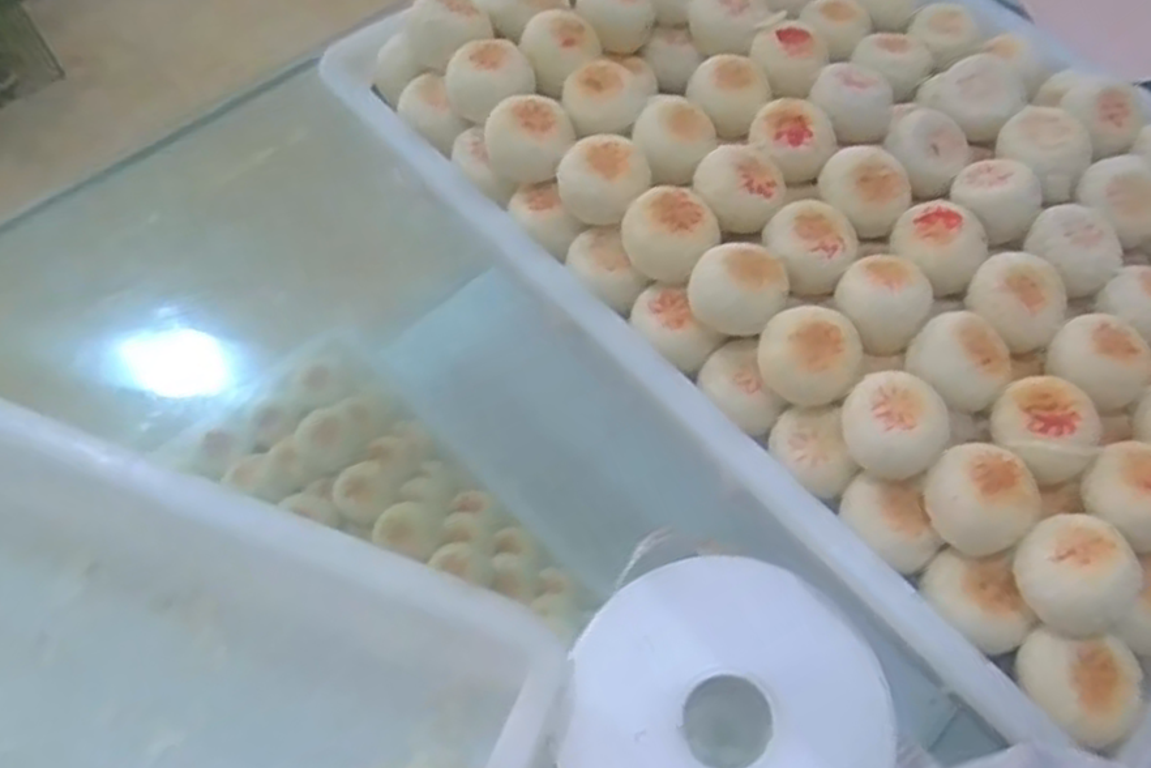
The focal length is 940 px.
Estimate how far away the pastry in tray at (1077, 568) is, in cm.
38.9
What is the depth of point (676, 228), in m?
0.466
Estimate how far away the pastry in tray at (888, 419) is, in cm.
42.5
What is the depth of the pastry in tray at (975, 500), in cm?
41.1
